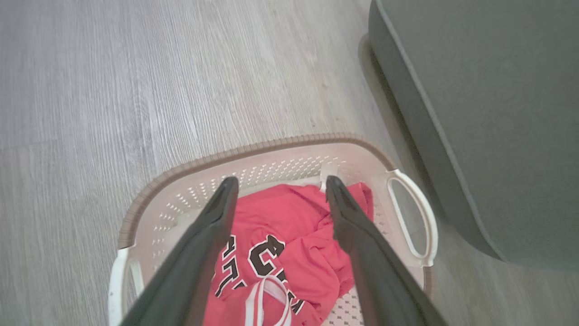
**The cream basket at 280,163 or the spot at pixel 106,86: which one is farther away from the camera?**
Of the cream basket at 280,163 and the spot at pixel 106,86, the one farther from the camera is the spot at pixel 106,86.

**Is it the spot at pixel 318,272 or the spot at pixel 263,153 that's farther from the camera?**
Between the spot at pixel 318,272 and the spot at pixel 263,153, the more distant from the lens is the spot at pixel 318,272.

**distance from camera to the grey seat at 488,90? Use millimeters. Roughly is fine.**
Relative to the camera, the grey seat at 488,90 sits at a depth of 283mm.

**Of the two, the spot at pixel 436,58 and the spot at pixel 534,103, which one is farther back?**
Between the spot at pixel 436,58 and the spot at pixel 534,103, the more distant from the lens is the spot at pixel 436,58.

